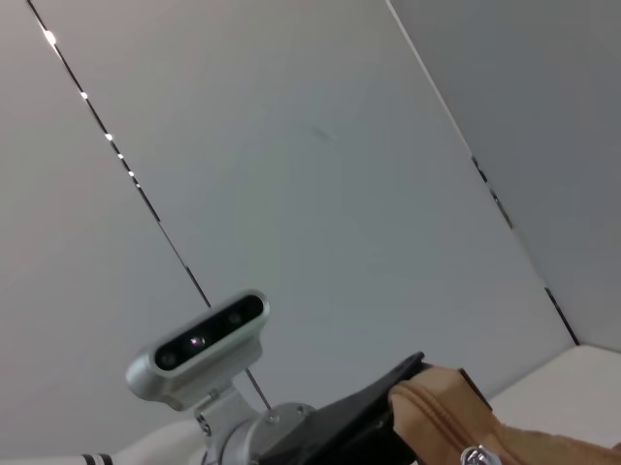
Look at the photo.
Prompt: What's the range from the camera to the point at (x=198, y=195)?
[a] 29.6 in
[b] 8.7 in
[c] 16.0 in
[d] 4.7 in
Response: a

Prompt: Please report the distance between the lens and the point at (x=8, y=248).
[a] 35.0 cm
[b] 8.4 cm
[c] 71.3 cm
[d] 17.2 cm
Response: c

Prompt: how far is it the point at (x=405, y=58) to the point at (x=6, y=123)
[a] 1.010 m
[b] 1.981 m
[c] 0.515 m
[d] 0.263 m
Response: c

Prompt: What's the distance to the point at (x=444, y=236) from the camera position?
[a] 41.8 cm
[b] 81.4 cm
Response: b

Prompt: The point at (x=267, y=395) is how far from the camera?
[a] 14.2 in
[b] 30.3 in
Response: b

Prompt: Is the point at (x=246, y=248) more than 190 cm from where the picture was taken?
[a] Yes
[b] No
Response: b

